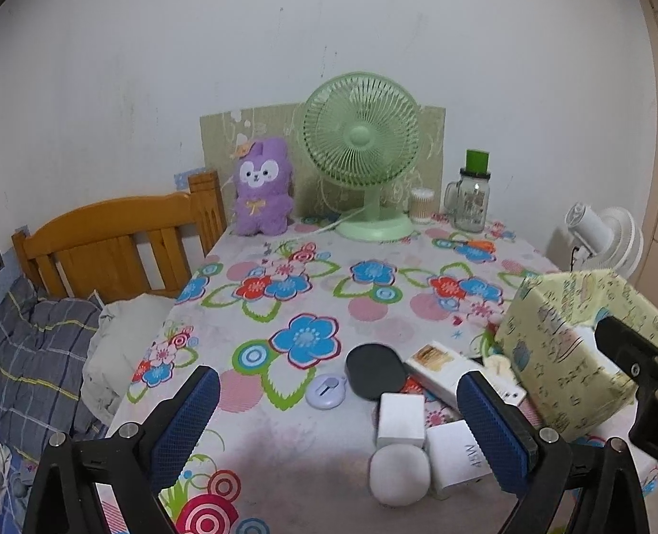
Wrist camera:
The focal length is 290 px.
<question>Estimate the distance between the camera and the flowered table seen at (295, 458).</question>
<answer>It's about 8.1 inches away.</answer>
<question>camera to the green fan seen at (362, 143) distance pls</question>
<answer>17.7 inches or so.</answer>
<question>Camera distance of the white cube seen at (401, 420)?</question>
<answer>I'd estimate 8.3 inches.</answer>
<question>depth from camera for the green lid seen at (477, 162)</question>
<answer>It's 21.4 inches away.</answer>
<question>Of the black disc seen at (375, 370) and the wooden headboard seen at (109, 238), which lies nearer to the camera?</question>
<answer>The black disc sits closer.</answer>
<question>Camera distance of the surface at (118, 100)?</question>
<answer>Its depth is about 21.1 inches.</answer>
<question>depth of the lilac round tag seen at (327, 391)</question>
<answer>Roughly 10.2 inches from the viewpoint.</answer>
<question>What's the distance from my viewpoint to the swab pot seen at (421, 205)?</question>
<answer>That's 25.5 inches.</answer>
